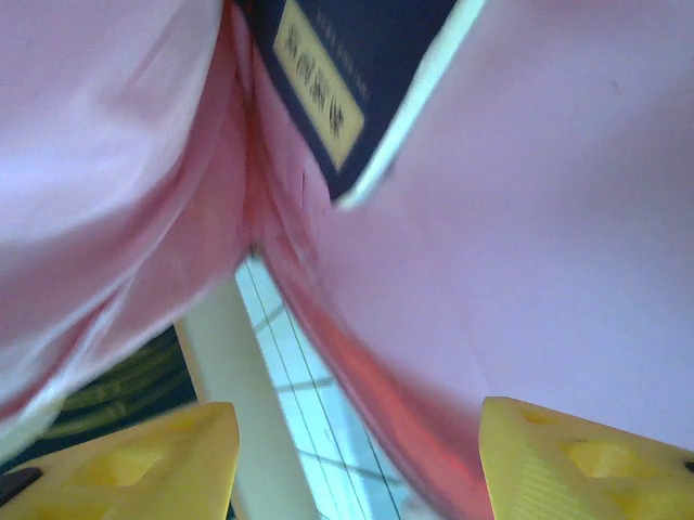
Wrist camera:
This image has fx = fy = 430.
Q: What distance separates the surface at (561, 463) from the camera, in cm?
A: 6.3
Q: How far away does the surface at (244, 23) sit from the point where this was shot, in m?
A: 0.254
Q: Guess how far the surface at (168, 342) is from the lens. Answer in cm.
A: 72.4
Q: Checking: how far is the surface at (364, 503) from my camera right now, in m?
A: 0.471
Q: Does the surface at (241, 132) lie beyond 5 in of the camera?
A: Yep.
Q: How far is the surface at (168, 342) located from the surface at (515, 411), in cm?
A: 73.3
